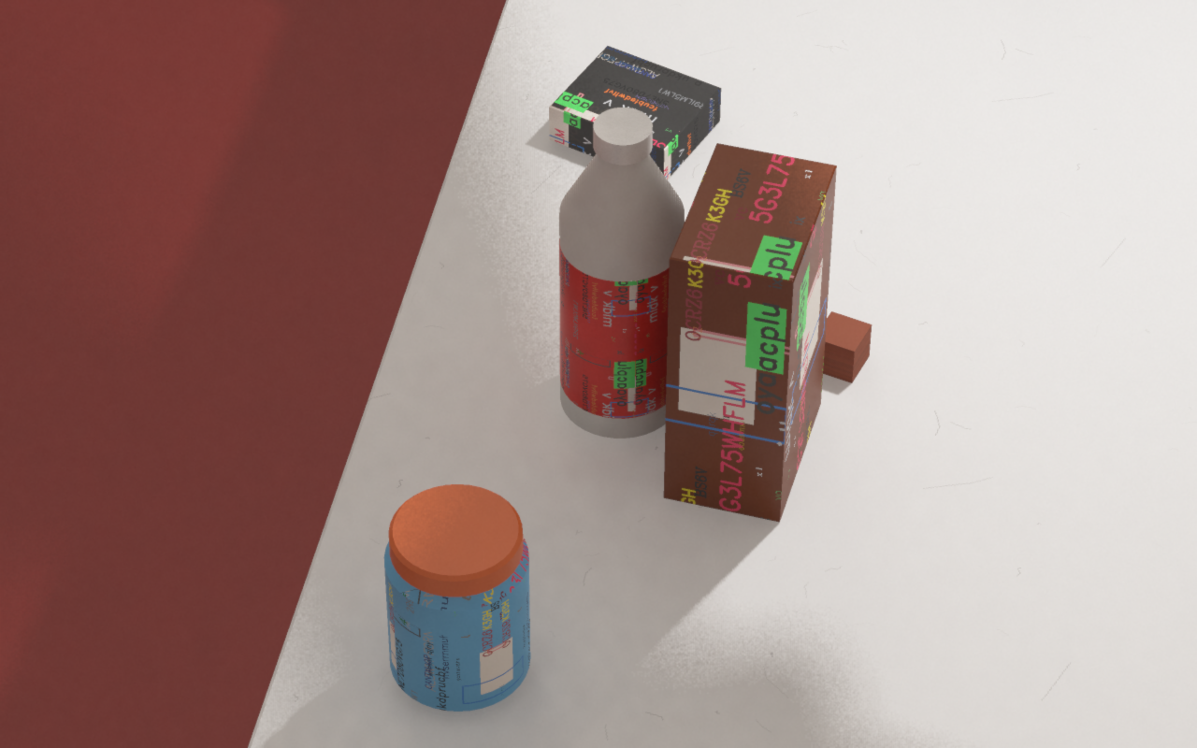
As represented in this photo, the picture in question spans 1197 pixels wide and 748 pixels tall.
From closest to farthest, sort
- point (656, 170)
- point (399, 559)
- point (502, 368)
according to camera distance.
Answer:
point (399, 559) < point (656, 170) < point (502, 368)

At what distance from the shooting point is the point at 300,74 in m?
3.260

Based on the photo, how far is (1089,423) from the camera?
190.3 cm

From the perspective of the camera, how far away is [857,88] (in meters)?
2.108

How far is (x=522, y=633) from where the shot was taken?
1.735m

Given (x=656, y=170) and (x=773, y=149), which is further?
(x=773, y=149)

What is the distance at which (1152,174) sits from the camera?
2.052m

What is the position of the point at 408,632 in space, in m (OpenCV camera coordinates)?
(-0.093, 0.126, 1.718)

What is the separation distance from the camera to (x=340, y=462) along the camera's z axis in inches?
113.98

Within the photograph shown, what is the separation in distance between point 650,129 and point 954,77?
0.387 m

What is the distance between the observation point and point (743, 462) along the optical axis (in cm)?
182.4

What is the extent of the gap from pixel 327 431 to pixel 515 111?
87.3 centimetres

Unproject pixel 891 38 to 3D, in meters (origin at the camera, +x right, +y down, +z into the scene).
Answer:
(0.178, -0.204, 2.142)

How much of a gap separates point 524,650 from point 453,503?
0.086 metres

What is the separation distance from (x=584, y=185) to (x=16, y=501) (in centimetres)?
117.3

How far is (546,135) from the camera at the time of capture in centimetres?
207.5
